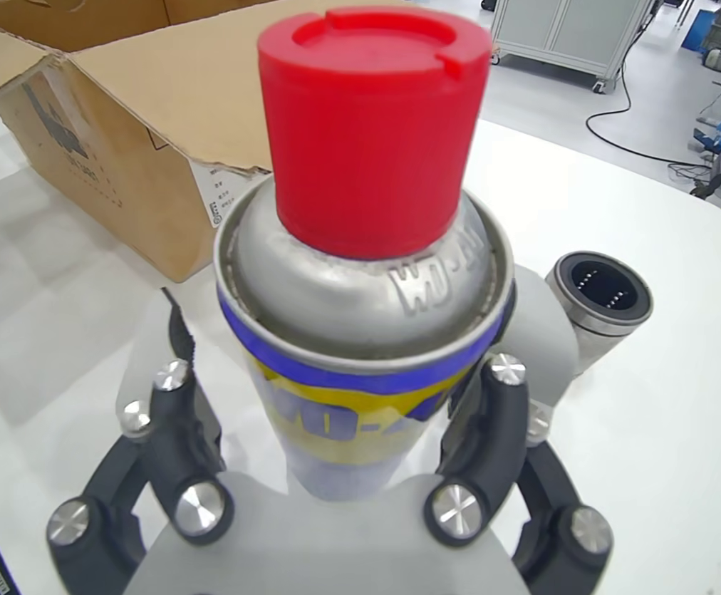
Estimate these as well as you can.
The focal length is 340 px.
Please tell me the depth of the can located at (362, 313) as seen from the camera.
A. 1.5 cm
B. 3.1 cm
C. 6.2 cm
Answer: C.
Please report the distance between the lens and the spot at pixel (545, 452).
A. 1.7 cm
B. 8.2 cm
C. 3.8 cm
Answer: B.
Estimate the camera's range to the spot at pixel (642, 437).
A. 39.7 cm
B. 77.0 cm
C. 149.3 cm
D. 20.5 cm
Answer: D.
Could you check which is nearer to the camera, the spot at pixel (253, 90) or the spot at pixel (1, 273)?
A. the spot at pixel (253, 90)
B. the spot at pixel (1, 273)
Answer: A.
